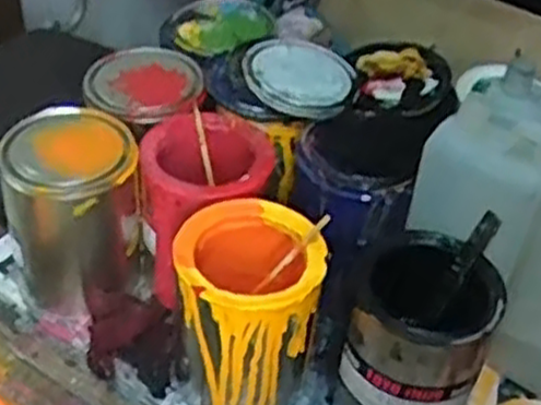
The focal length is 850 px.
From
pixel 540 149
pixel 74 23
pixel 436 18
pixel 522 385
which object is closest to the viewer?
pixel 540 149

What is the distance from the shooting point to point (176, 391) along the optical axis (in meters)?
0.673

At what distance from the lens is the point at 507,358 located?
2.276ft

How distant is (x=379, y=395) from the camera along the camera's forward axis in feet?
2.005

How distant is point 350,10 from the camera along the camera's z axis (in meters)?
0.901

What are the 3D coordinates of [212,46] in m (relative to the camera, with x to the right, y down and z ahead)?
(-0.053, -0.144, 0.784)

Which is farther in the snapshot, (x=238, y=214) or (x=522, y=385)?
(x=522, y=385)

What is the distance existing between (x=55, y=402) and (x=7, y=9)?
3.399ft

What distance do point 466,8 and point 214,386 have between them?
0.448 m

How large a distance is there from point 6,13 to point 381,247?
1053 mm

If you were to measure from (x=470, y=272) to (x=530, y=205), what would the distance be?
0.065 metres

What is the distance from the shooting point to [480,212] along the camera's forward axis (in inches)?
24.30

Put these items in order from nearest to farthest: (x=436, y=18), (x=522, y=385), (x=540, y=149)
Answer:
(x=540, y=149) → (x=522, y=385) → (x=436, y=18)

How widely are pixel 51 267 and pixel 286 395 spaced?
0.221 metres

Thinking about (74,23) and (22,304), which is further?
(74,23)

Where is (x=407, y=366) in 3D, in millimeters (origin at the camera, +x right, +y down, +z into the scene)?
(94, 112, 579)

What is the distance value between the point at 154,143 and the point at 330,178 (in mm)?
146

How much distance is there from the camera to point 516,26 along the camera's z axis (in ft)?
2.637

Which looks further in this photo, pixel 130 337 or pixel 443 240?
pixel 130 337

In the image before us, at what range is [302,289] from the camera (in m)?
0.589

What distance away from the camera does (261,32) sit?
79.5cm

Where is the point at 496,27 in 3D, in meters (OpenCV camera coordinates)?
(0.218, -0.168, 0.816)

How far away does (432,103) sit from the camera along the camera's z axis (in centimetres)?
73.3
